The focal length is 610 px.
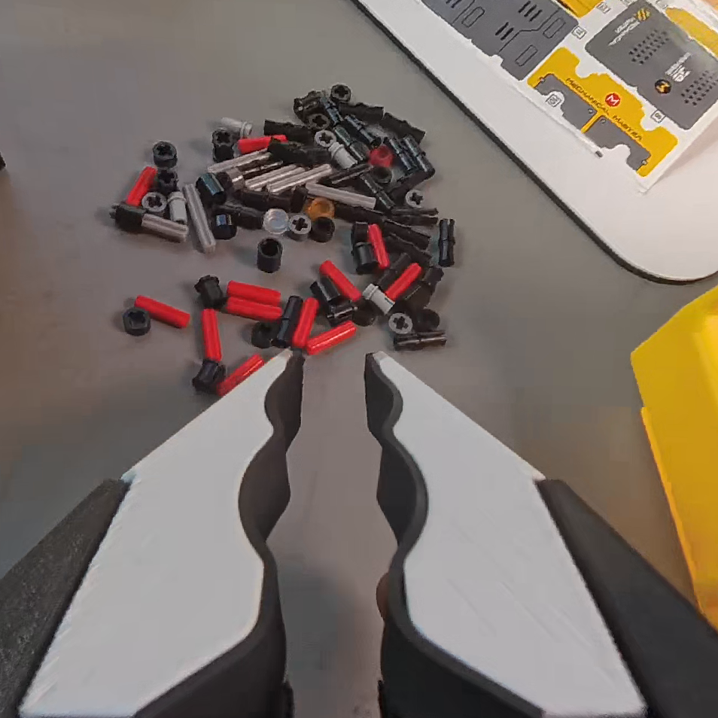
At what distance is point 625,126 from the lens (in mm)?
242

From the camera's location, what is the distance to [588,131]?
24.0 cm

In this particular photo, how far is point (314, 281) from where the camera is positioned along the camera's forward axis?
0.613 feet

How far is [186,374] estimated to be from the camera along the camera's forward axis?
17.2 centimetres

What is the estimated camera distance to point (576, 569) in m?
0.078

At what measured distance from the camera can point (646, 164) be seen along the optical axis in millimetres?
238

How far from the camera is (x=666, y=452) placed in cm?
15.9

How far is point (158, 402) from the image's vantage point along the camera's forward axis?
0.548 ft

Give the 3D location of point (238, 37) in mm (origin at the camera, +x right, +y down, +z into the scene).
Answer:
(-44, -115, 232)

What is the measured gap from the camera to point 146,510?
86 mm
